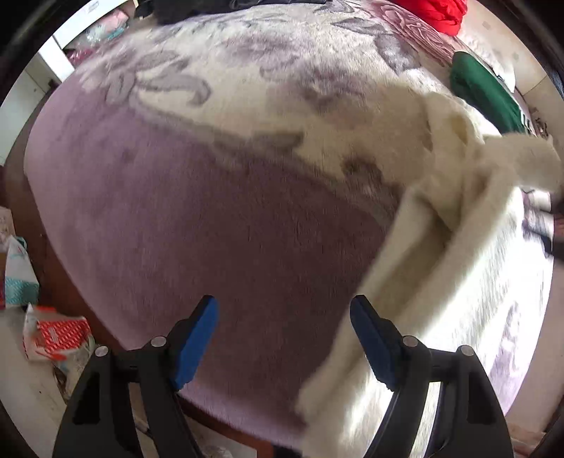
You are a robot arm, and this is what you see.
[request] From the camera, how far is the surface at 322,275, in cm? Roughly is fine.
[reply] I'd say 17 cm.
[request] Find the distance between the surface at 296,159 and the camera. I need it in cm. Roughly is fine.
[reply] 19 cm, roughly.
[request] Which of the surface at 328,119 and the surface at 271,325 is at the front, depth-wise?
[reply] The surface at 271,325, by the look of it.
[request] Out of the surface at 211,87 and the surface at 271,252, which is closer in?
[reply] The surface at 271,252 sits closer.
